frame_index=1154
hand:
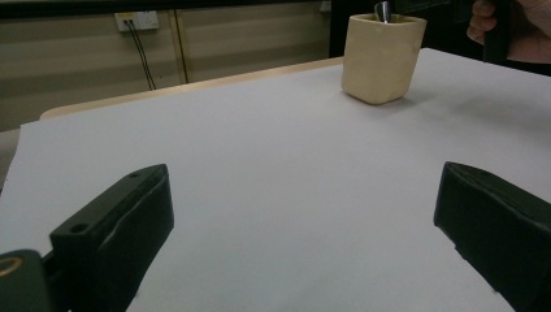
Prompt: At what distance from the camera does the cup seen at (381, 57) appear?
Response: The depth is 35.4 cm.

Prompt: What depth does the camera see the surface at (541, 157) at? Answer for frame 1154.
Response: That's 29.2 cm.

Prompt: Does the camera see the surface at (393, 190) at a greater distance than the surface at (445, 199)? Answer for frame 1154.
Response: Yes.

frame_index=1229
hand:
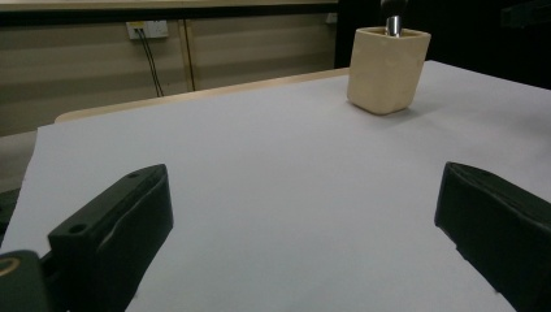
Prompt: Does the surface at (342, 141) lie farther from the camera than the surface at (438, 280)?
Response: Yes.

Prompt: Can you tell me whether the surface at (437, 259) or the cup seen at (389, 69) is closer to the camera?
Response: I'd say the surface at (437, 259).

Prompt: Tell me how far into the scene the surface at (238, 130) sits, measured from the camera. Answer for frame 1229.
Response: It's about 35.8 cm away.

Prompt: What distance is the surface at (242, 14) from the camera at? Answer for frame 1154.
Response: I'd estimate 146.1 cm.

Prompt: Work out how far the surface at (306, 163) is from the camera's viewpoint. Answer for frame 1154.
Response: The surface at (306, 163) sits about 28.1 cm away.

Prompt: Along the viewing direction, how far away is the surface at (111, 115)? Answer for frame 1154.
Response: Roughly 36.6 cm.

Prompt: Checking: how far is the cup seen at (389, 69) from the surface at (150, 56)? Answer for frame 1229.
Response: Estimated: 126.1 cm.

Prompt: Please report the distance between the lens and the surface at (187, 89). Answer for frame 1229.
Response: That's 150.3 cm.

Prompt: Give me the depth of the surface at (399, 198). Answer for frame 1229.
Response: Approximately 25.4 cm.

